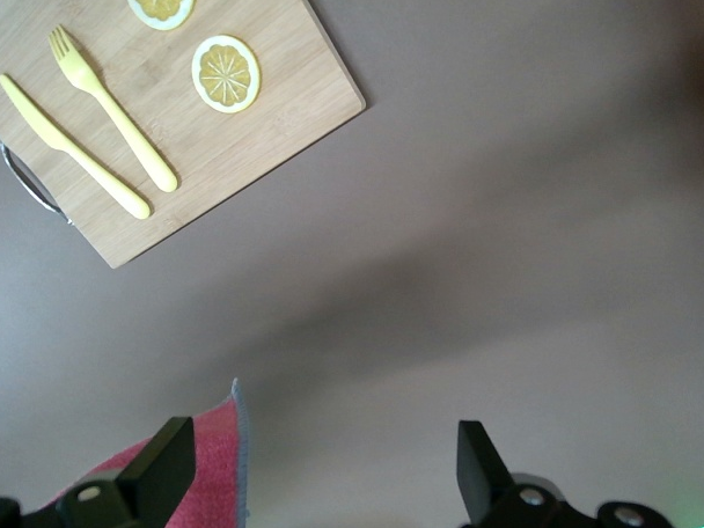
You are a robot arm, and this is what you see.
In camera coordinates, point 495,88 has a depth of 35 cm.
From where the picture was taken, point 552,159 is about 36 cm away.
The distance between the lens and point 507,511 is 10 cm.
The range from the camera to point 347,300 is 47 cm.
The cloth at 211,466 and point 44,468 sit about 72 cm from each other.
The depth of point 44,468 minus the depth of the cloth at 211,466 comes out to 52 cm.
